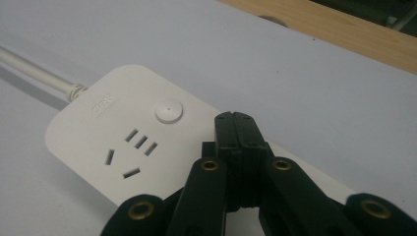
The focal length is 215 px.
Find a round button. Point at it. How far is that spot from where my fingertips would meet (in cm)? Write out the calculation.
Where the fingertips would meet: at (225, 130), depth ≈ 11.2 cm
Round button: at (168, 111), depth ≈ 11.4 cm
Forward = object depth - fingertip depth = 11.4 - 11.2 = 0.2 cm
Right of the fingertips ≈ -3.0 cm
Down from the fingertips ≈ -1.0 cm
Distance = sqrt(forward^2 + right^2 + down^2) = sqrt(0.2^2 + (-3.0)^2 + (-1.0)^2) = 3.2 cm
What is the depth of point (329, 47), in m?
0.20
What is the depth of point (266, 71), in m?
0.18
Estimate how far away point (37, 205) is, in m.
0.12
